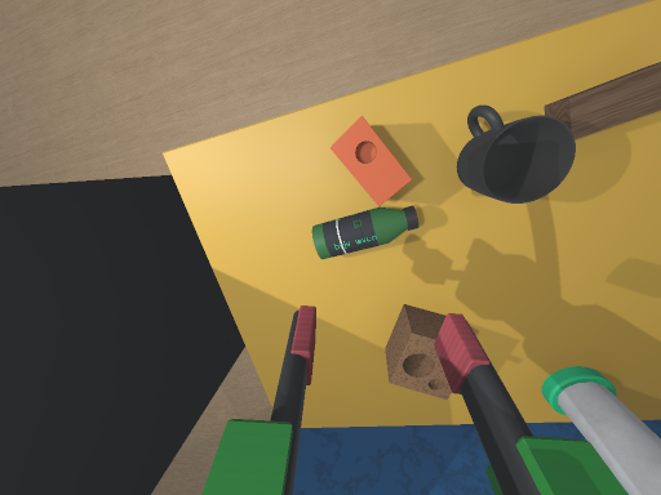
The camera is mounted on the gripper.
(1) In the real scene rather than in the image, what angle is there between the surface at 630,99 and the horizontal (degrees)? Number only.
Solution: 0
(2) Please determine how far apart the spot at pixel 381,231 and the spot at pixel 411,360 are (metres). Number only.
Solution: 0.216
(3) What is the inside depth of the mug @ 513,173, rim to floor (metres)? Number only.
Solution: 0.070
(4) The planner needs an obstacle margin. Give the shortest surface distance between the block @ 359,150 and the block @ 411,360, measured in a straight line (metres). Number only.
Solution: 0.175
